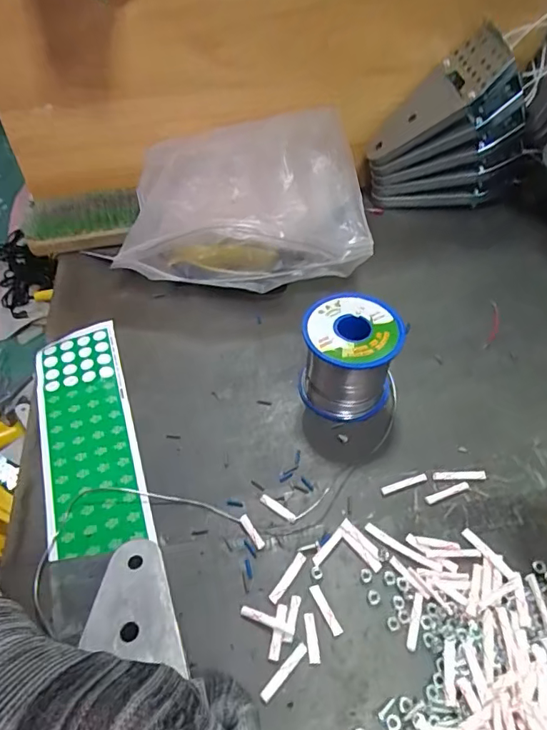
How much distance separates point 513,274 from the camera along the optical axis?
1.505ft

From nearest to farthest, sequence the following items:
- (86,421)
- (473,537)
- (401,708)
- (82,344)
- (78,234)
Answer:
(401,708)
(473,537)
(86,421)
(82,344)
(78,234)

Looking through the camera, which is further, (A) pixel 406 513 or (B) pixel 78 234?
(B) pixel 78 234

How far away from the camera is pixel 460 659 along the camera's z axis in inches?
9.96

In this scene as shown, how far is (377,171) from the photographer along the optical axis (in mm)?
507

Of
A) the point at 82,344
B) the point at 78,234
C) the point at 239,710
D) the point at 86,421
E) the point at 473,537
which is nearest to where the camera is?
the point at 239,710

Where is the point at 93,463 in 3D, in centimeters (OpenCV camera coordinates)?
(-11.9, 6.5, 32.9)

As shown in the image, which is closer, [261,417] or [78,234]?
[261,417]

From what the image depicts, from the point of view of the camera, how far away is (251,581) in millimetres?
281

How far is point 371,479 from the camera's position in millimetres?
325

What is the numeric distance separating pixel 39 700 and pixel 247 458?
0.612 ft

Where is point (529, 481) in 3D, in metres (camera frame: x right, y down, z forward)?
(0.167, 0.076, 0.326)

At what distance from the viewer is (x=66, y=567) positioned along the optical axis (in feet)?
0.943

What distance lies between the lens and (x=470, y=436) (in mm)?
347

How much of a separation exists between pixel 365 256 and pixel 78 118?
28.2 cm

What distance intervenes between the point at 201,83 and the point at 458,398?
1.184 feet

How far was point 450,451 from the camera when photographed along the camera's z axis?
337mm

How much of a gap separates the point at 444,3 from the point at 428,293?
0.932ft

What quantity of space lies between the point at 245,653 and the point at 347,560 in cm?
7.5

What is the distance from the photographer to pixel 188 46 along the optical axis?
0.373 m

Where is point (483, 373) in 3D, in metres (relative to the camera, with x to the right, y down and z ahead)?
(0.164, 0.007, 0.388)

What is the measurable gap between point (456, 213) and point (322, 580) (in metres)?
0.406

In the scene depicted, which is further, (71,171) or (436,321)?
(71,171)
